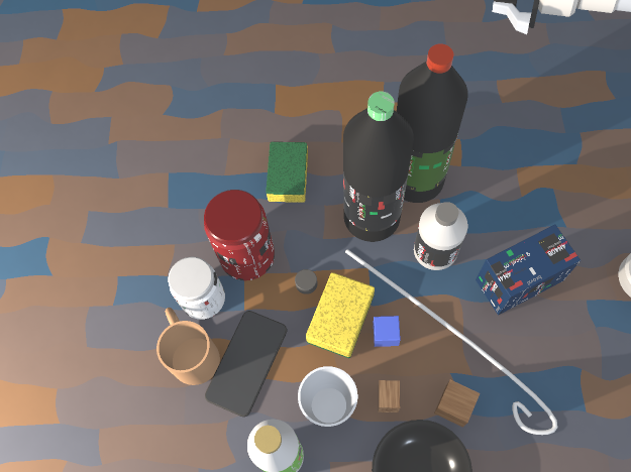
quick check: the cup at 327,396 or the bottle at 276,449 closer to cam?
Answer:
the bottle
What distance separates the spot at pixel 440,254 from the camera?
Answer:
roughly 1004 millimeters
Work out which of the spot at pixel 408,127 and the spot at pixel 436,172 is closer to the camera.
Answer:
the spot at pixel 408,127
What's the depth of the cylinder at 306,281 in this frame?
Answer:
roughly 1043 millimeters
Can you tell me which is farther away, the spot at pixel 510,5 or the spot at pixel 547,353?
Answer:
the spot at pixel 547,353
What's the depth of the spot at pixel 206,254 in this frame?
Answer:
roughly 1088 millimeters
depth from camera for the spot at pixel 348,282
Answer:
roughly 1024 millimeters
